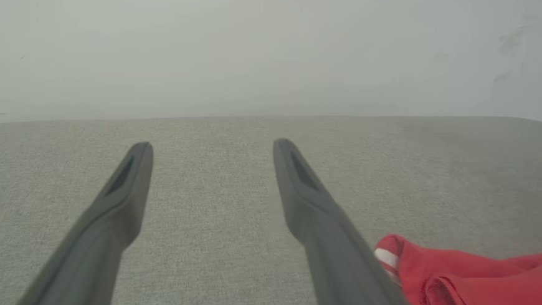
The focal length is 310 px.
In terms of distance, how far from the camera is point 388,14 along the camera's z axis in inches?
24.45

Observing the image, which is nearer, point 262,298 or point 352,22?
point 262,298

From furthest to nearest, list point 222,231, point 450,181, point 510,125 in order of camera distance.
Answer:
point 510,125, point 450,181, point 222,231

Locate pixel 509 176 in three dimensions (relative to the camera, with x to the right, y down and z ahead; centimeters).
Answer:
(28.5, 2.7, 40.3)

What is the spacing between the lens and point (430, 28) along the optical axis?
665 millimetres

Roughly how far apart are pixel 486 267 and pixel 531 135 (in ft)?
1.285

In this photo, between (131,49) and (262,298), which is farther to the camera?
(131,49)

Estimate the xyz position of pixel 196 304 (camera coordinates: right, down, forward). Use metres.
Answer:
(-0.050, 0.101, 0.208)

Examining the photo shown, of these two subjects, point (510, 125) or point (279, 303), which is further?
point (510, 125)

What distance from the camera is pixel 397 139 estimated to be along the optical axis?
45.6 cm

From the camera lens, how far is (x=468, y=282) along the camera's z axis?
0.218 meters

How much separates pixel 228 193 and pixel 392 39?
535 mm

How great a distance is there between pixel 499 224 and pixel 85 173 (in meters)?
0.410

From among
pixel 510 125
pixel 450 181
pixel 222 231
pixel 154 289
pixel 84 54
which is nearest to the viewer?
pixel 154 289

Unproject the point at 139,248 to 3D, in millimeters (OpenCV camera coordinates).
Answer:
(-101, 74, 232)

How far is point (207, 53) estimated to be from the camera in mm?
558

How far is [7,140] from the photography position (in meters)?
0.340

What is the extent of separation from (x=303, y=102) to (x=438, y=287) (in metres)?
0.498

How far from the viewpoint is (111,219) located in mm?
73

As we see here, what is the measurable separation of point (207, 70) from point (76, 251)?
549 mm

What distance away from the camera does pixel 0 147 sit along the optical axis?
32.2 cm

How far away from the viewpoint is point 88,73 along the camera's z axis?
1.708 feet

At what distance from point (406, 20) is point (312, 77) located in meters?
0.219
